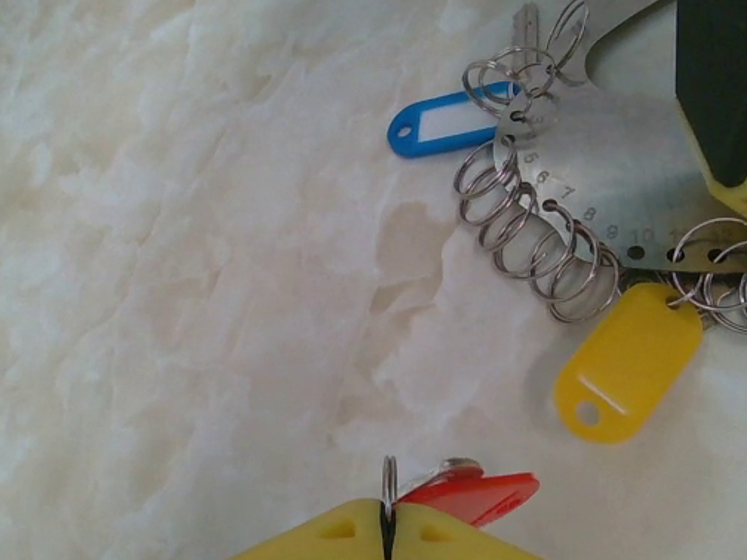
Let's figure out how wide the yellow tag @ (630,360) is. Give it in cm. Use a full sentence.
The estimated width of the yellow tag @ (630,360) is 2.2 cm.
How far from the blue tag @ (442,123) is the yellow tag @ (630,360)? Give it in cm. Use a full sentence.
The vector from the yellow tag @ (630,360) to the blue tag @ (442,123) has a length of 10.2 cm.
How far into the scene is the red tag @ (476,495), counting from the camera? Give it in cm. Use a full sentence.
The red tag @ (476,495) lies at roughly 12.3 cm from the camera.
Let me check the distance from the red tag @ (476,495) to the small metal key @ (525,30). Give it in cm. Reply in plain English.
Straight-line distance, the red tag @ (476,495) to the small metal key: 15.9 cm.
